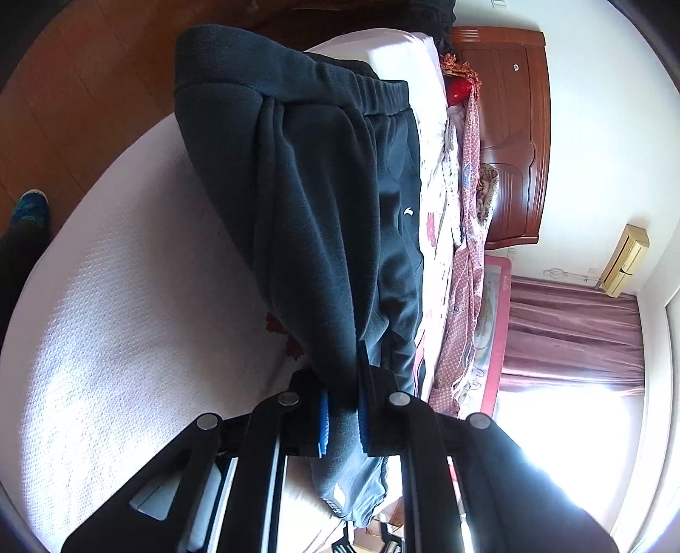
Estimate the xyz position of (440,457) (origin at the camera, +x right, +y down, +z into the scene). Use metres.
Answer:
(0.024, 0.040, 0.049)

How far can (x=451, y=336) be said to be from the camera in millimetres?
974

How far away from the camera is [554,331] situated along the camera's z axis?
187.4 cm

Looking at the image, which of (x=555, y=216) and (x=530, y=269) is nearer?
(x=555, y=216)

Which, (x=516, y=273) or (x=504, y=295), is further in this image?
(x=516, y=273)

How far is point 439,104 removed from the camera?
559 millimetres

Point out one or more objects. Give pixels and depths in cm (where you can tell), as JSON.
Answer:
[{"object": "brown wooden headboard", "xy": [510, 139], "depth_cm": 124.0}, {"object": "white textured bedspread", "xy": [128, 323]}]

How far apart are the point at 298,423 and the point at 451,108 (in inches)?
47.43

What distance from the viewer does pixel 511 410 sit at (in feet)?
6.03

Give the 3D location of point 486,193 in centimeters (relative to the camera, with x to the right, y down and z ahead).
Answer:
(83.5, -52.6, 124.9)

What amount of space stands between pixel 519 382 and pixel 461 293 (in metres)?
1.54

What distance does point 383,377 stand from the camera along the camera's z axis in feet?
0.29

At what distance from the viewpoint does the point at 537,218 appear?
1653mm

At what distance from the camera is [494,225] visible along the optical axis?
1.87 m

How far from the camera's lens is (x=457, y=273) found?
1.00 meters

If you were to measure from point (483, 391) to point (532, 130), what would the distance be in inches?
69.86

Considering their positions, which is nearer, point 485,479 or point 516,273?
point 485,479

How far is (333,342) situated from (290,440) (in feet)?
0.12
